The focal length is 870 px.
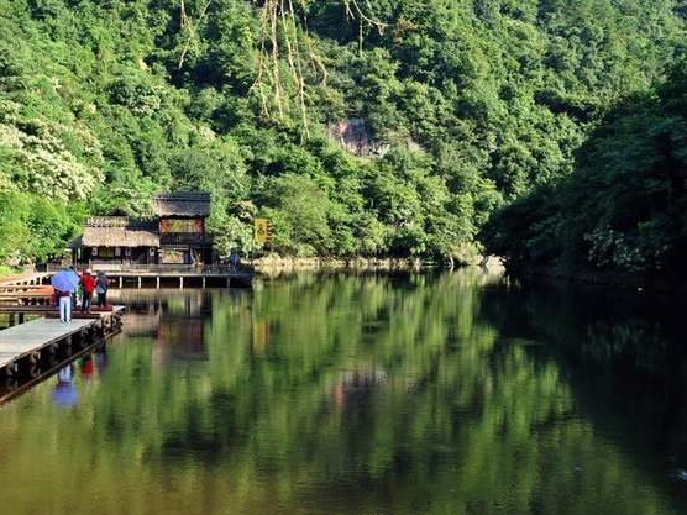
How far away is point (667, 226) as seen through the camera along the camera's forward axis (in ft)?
140

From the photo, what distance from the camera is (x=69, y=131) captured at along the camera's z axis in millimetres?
71681

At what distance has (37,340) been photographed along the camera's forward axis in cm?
2026

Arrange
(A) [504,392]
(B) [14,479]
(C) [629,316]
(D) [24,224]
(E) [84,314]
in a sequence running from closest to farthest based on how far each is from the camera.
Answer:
(B) [14,479] < (A) [504,392] < (E) [84,314] < (C) [629,316] < (D) [24,224]

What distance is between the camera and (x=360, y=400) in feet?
55.9

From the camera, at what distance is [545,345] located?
25712mm

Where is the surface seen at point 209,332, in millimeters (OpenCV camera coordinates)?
(-4278, 2405, 27688)

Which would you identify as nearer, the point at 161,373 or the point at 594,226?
the point at 161,373

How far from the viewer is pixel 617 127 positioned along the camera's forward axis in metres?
58.6

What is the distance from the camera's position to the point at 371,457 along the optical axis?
12.9 metres

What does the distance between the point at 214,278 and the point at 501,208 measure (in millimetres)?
34527

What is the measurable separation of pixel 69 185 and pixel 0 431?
50.1 meters

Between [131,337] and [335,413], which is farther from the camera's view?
[131,337]

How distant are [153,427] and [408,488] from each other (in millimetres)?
5066

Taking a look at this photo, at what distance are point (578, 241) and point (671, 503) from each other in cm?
4712

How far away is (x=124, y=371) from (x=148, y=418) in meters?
4.95

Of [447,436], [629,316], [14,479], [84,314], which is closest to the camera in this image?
[14,479]

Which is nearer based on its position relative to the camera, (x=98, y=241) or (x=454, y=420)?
(x=454, y=420)

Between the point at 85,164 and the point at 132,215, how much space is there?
8954mm

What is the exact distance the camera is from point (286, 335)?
2717cm

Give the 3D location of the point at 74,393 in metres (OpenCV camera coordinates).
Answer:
(-5.35, 2.71, 17.25)

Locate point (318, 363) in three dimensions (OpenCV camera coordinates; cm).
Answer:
(-63, 262, 2146)

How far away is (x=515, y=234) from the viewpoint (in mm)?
73096
